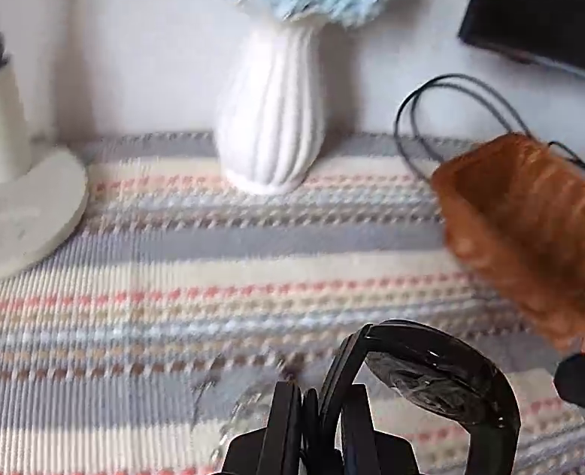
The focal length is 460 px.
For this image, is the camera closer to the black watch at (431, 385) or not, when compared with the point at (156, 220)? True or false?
True

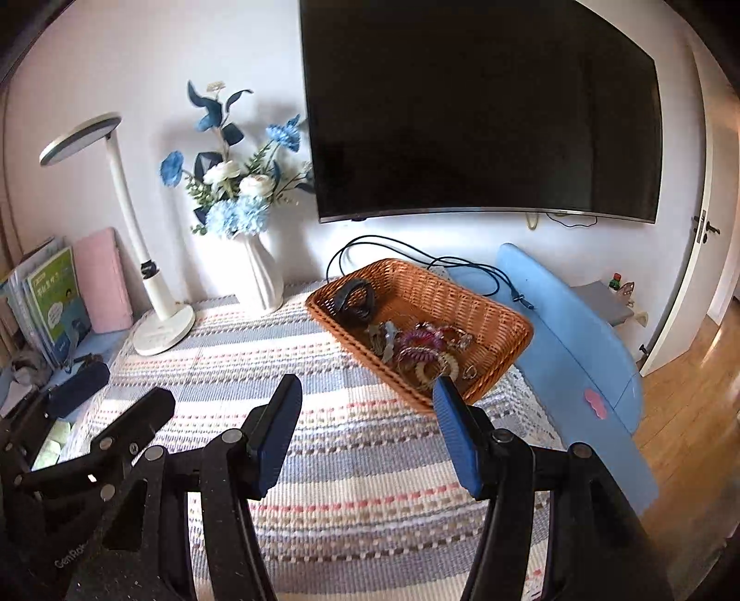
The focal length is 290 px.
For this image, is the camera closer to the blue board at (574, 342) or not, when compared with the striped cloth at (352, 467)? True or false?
False

